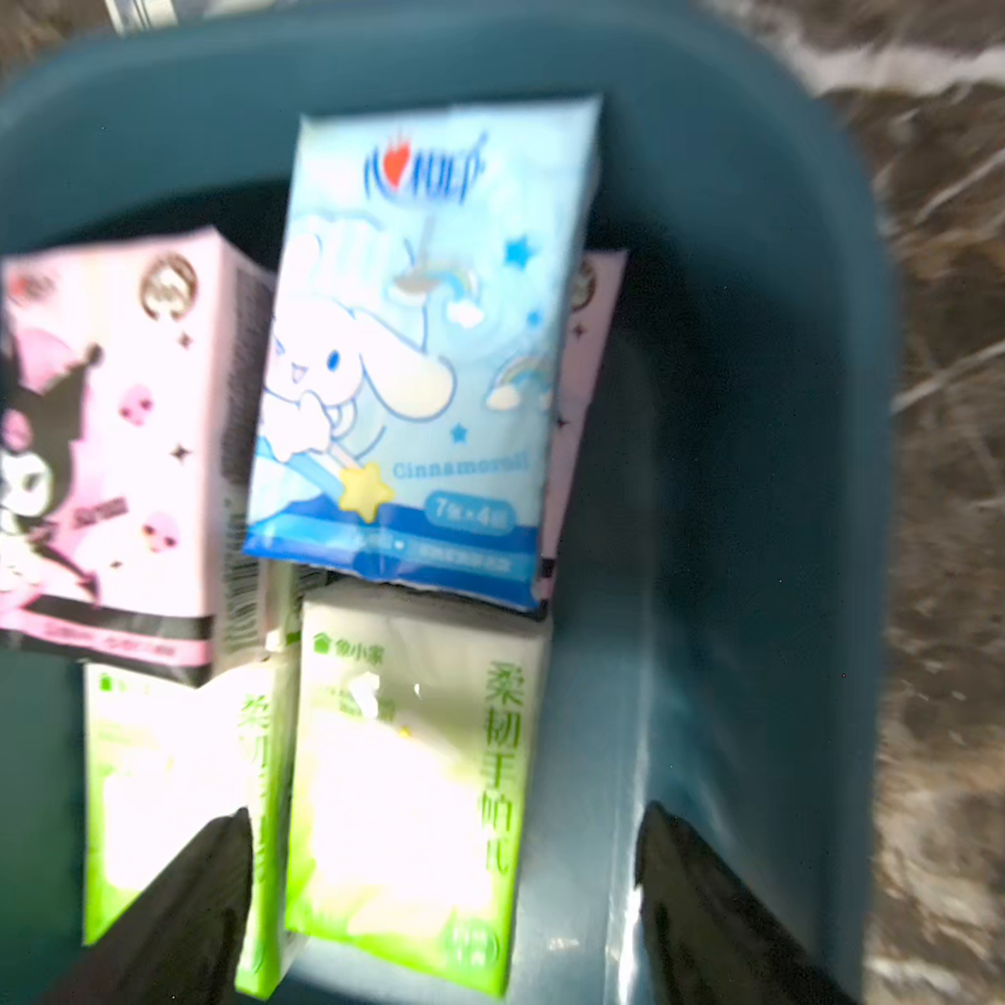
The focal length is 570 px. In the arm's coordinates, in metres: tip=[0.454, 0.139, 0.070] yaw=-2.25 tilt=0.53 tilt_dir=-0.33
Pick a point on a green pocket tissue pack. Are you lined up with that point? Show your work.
Green pocket tissue pack: at (420, 672)
Where the gripper would land: (462, 781)
Error right in the image ≈ -0.009 m
Error up in the image ≈ 0.021 m
Image right, in the arm's axes = (cos(yaw), sin(yaw)) = (cos(-2.25), sin(-2.25)) = (-0.628, -0.778)
Image up, in the arm's axes = (-sin(yaw), cos(yaw)) = (0.778, -0.628)
Move = error right × image right + error up × image up = -0.009 × (-0.628, -0.778) + 0.021 × (0.778, -0.628) = (0.022, -0.006) m
Target = tip + move = (0.454, 0.139) + (0.022, -0.006) = (0.476, 0.133) m
Length of the move = √(0.022² + (-0.006)²) = 0.023 m
Lined up (within 0.02 m)? 0.023 ≥ 0.02, so no
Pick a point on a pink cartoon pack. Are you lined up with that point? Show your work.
Pink cartoon pack: at (124, 580)
Where the gripper would land: (462, 781)
Error right in the image ≈ -0.057 m
Error up in the image ≈ 0.039 m
Image right, in the arm's axes = (cos(yaw), sin(yaw)) = (cos(-2.25), sin(-2.25)) = (-0.628, -0.778)
Image up, in the arm's axes = (-sin(yaw), cos(yaw)) = (0.778, -0.628)
Move = error right × image right + error up × image up = -0.057 × (-0.628, -0.778) + 0.039 × (0.778, -0.628) = (0.066, 0.020) m
Target = tip + move = (0.454, 0.139) + (0.066, 0.020) = (0.520, 0.159) m
Length of the move = √(0.066² + 0.020²) = 0.069 m
Lined up (within 0.02 m)? 0.069 ≥ 0.02, so no
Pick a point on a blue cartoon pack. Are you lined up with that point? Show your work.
Blue cartoon pack: at (437, 203)
Where the gripper would land: (462, 781)
Error right in the image ≈ 0.000 m
Error up in the image ≈ 0.097 m
Image right, in the arm's axes = (cos(yaw), sin(yaw)) = (cos(-2.25), sin(-2.25)) = (-0.628, -0.778)
Image up, in the arm's axes = (-sin(yaw), cos(yaw)) = (0.778, -0.628)
Move = error right × image right + error up × image up = 0.000 × (-0.628, -0.778) + 0.097 × (0.778, -0.628) = (0.075, -0.061) m
Target = tip + move = (0.454, 0.139) + (0.075, -0.061) = (0.529, 0.078) m
Length of the move = √(0.075² + (-0.061)²) = 0.097 m
Lined up (within 0.02 m)? 0.097 ≥ 0.02, so no
